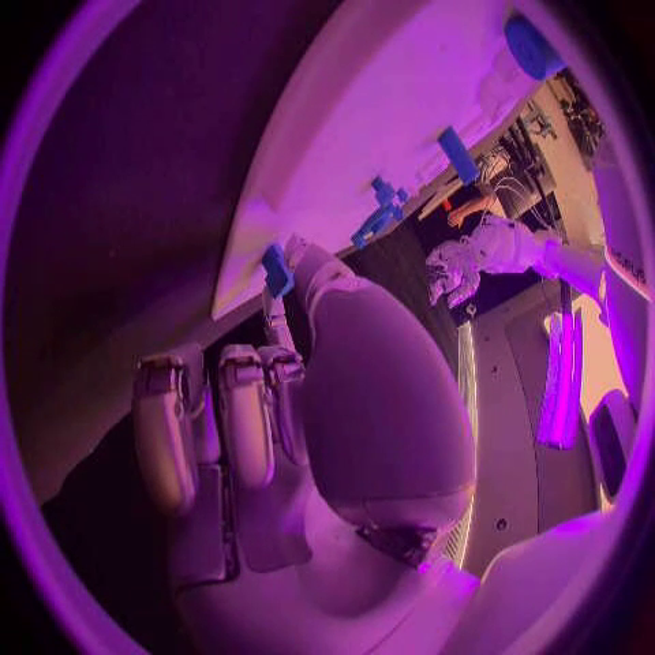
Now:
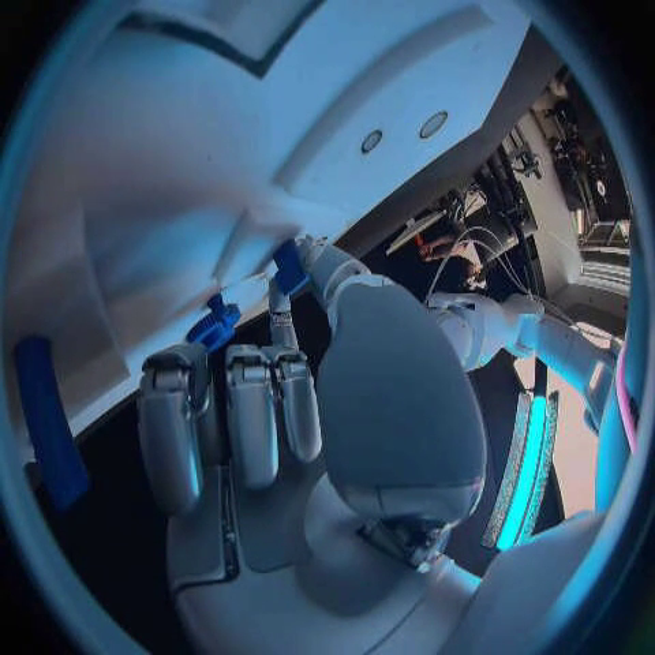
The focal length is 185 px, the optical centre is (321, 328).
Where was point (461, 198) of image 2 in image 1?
[486, 160]
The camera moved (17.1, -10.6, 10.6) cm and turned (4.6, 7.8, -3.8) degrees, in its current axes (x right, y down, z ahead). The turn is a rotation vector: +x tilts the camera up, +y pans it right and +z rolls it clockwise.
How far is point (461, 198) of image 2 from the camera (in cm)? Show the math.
Same point in image 1: (486, 160)
Lens distortion: too large to triangulate
Depth ≈ 88.0 cm
